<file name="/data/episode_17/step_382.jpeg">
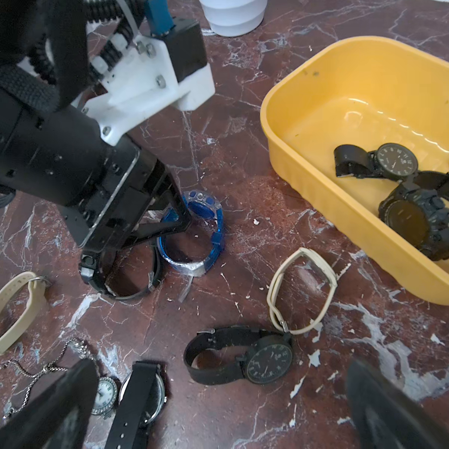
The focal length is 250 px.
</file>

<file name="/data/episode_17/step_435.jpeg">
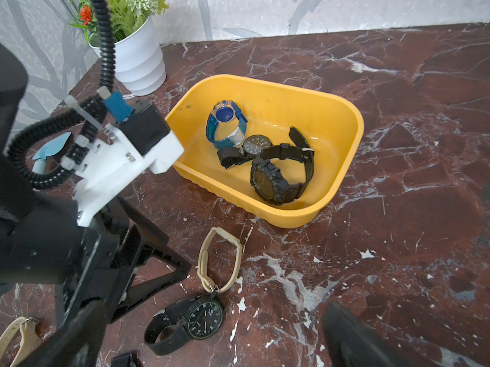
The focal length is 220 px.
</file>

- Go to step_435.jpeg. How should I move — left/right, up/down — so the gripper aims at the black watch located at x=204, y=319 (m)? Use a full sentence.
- The in-plane displacement between the gripper axis and the black watch located at x=204, y=319 amounts to 0.009 meters to the left and 0.129 meters down.
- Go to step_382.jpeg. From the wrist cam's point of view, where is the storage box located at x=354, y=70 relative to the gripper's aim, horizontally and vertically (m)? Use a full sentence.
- Along its own axes, the gripper should go toward the storage box located at x=354, y=70 by 0.150 meters to the right and 0.108 meters up.
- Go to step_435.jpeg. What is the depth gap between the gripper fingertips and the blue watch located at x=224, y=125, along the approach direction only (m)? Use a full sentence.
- The fingertips would draw level with the blue watch located at x=224, y=125 after a forward move of 0.319 meters.
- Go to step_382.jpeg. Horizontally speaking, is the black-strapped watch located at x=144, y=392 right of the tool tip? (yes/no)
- no
